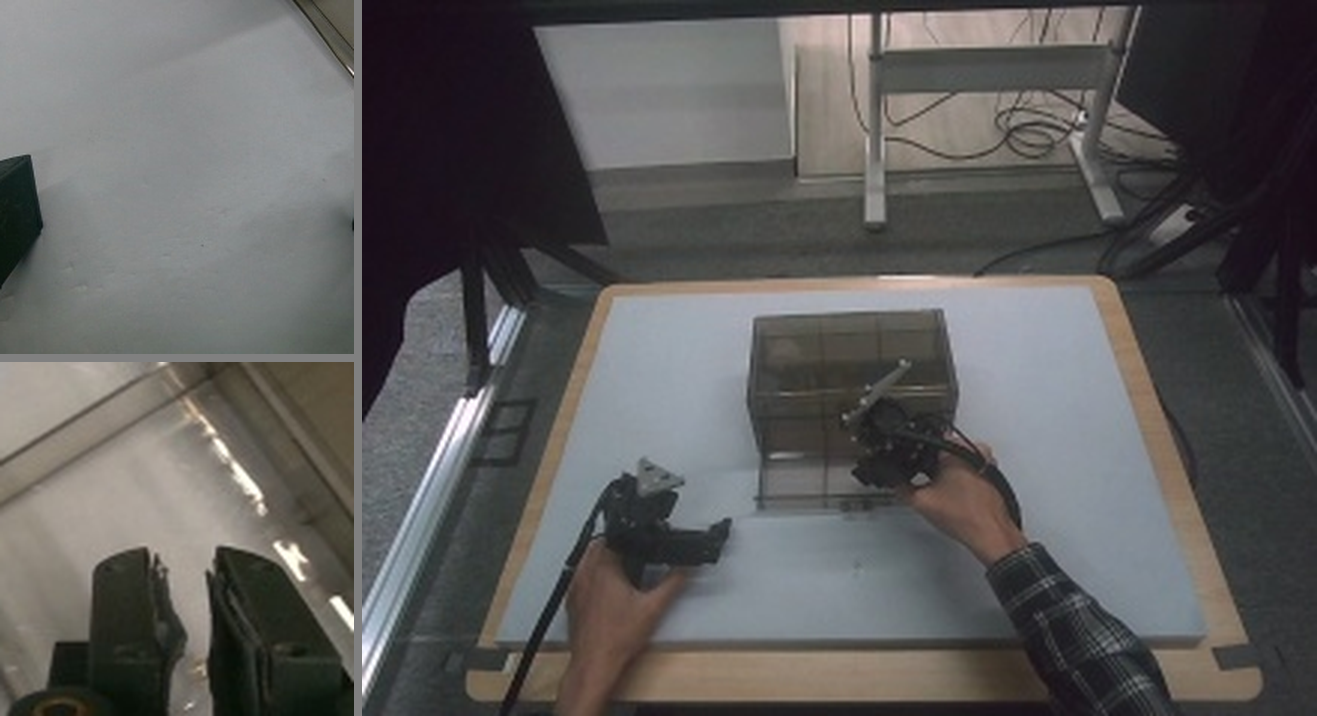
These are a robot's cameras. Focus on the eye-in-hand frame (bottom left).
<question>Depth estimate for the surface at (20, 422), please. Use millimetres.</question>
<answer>It's roughly 145 millimetres from the lens.</answer>
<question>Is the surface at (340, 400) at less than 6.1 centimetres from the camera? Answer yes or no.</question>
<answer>No</answer>
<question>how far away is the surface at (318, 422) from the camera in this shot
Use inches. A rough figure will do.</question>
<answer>6 inches, roughly.</answer>
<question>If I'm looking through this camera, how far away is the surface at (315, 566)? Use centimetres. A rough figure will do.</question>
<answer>Somewhere near 14 centimetres.</answer>
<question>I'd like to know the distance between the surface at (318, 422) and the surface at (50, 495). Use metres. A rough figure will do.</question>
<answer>Around 0.06 metres.</answer>
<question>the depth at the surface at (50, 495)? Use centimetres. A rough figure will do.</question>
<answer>Roughly 14 centimetres from the viewpoint.</answer>
